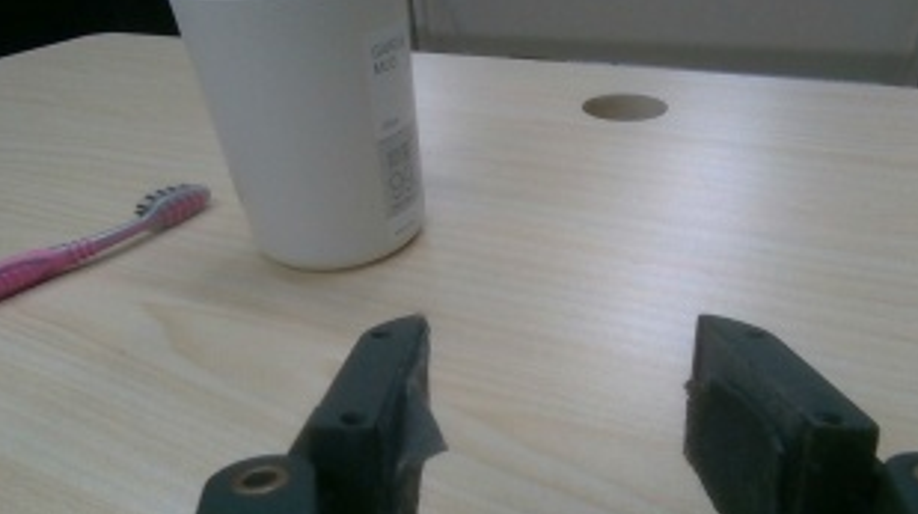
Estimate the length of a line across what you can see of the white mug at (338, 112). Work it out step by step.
Actual size ≈ 6.7 cm
Opposite edges: (216, 122), (414, 106)
Size in the image = √((414 − 216)² + (122 − 106)²) = 199 px
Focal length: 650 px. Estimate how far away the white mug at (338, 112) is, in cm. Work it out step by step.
Distance from the camera = focal length × actual size / size in the image = 650 × 6.7 / 199 = 21.9 cm
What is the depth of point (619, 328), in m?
0.206
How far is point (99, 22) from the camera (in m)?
1.326
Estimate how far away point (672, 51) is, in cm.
145.5
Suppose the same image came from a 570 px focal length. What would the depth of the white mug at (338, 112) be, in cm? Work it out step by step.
Distance from the camera = focal length × actual size / size in the image = 570 × 6.7 / 199 = 19.2 cm
